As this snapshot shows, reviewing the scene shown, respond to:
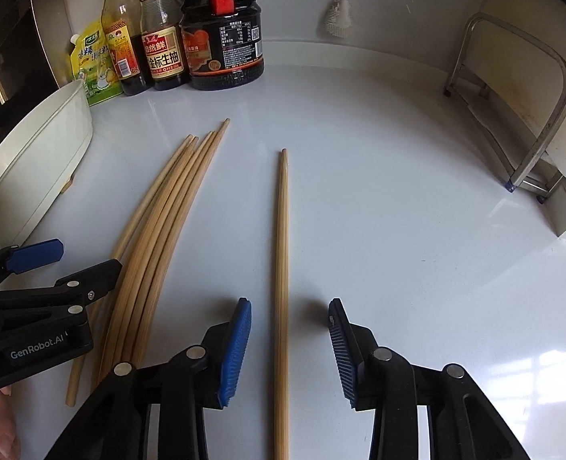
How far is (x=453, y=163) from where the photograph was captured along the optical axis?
0.639 feet

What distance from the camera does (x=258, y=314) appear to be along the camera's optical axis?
12.4 centimetres

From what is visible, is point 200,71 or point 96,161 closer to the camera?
point 96,161

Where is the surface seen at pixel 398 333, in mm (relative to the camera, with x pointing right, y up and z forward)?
(63, -56, 116)

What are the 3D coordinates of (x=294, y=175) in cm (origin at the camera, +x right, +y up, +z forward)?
(0.8, 4.0, 17.9)

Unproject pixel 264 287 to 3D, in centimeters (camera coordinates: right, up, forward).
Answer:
(-1.0, -3.1, 13.3)

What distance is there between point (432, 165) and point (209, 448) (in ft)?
0.869

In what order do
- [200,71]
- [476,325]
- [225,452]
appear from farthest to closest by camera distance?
[200,71] → [476,325] → [225,452]

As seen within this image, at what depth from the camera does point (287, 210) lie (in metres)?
0.160

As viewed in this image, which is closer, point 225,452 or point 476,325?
point 225,452

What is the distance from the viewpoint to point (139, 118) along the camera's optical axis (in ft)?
0.822

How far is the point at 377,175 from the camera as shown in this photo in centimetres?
18.0

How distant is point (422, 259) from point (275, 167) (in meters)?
0.123

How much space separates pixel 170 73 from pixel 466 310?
0.414 metres

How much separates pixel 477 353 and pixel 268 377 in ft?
0.423

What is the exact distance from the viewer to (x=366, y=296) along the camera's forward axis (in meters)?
0.129

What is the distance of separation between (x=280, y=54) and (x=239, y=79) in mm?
99

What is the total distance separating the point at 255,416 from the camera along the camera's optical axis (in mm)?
95

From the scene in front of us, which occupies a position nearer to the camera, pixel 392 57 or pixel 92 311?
pixel 92 311

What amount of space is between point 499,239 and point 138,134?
36.8cm

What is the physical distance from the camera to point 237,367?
0.276 ft

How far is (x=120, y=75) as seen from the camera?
10.43 inches

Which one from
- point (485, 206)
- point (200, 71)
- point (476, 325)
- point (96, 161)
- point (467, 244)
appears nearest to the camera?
point (476, 325)
